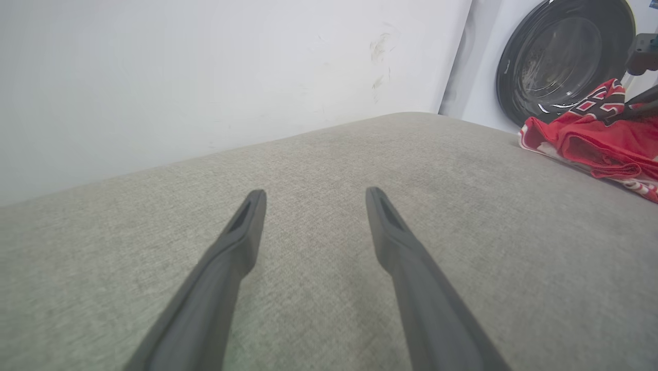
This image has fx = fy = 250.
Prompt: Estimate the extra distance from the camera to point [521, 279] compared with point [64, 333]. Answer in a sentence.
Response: Relative to the camera, point [521, 279] is deeper than point [64, 333] by 4.2 centimeters.

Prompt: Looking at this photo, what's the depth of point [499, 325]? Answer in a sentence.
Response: Relative to the camera, point [499, 325] sits at a depth of 11.3 centimeters.

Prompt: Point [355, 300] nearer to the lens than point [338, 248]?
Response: yes

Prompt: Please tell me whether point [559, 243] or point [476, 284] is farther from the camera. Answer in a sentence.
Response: Depth comparison of point [559, 243] and point [476, 284]: the farther is point [559, 243].

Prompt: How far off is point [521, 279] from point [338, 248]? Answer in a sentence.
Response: The distance of point [338, 248] from point [521, 279] is about 10.3 centimeters.

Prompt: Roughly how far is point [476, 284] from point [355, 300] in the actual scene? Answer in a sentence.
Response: The Euclidean distance from point [476, 284] to point [355, 300] measures 6.6 centimeters.

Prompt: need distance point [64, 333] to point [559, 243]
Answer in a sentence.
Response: The actual distance between point [64, 333] and point [559, 243] is close to 27.3 centimeters.

